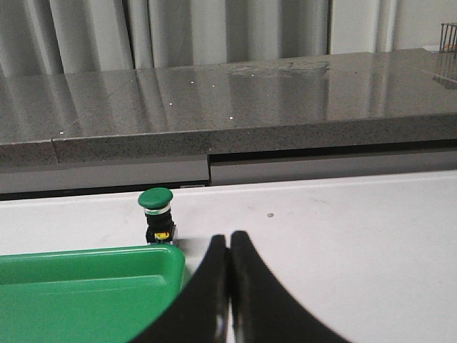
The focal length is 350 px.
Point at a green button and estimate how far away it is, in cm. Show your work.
Location: (156, 198)
Endpoints: (138, 198), (172, 198)
Span in pixels = 172 − 138 = 34 px
True span ≈ 3.7 cm
Depth = focal length × true span / span in pixels = 350 × 3.7 / 34 = 38.1 cm
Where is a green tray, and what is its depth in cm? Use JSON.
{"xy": [101, 294], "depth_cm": 37.1}
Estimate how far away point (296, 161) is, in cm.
55.7
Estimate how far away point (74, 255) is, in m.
0.388
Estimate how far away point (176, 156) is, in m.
0.544
